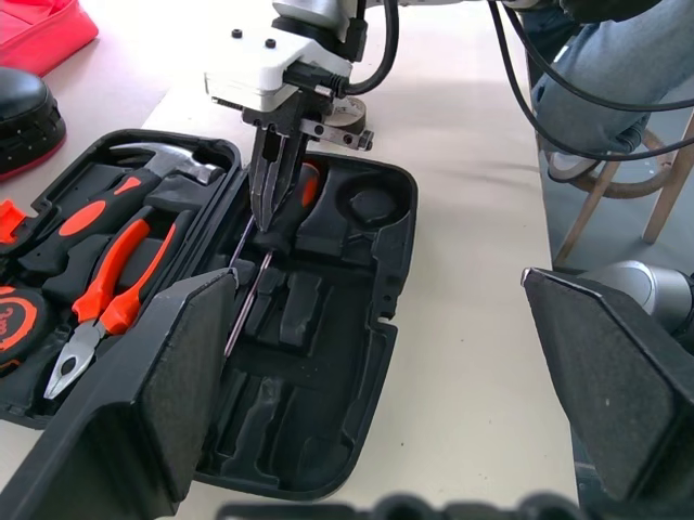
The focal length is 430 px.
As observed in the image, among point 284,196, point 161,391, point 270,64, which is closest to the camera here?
point 161,391

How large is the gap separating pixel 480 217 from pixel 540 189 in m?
0.060

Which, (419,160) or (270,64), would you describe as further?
(419,160)

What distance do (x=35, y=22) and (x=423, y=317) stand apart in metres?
0.514

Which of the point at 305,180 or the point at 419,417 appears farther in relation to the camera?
the point at 305,180

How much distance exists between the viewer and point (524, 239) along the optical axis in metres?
0.310

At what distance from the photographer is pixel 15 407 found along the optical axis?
23.5 cm

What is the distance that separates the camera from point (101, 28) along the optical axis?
1.681 ft

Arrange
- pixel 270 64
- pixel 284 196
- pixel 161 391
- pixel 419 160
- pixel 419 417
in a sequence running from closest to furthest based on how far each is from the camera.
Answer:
pixel 161 391 < pixel 270 64 < pixel 419 417 < pixel 284 196 < pixel 419 160

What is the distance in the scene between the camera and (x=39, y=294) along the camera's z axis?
283 millimetres

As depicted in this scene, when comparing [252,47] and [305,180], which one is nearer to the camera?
[252,47]

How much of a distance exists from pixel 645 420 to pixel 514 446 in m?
0.190

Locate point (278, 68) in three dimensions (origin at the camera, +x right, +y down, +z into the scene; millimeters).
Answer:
(-32, -90, 198)

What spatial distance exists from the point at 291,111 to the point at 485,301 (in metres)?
0.171

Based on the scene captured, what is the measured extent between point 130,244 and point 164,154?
0.291 ft

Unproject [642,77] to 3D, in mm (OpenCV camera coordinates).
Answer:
(483, -302, 686)

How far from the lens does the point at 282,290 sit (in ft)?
0.926

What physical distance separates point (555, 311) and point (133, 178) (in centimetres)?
32.8

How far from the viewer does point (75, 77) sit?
453 millimetres

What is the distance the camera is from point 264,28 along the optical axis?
0.211 meters

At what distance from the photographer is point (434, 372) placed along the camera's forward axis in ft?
0.839

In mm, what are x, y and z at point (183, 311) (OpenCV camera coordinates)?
(-28, 8, 72)

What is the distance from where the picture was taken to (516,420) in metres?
0.239
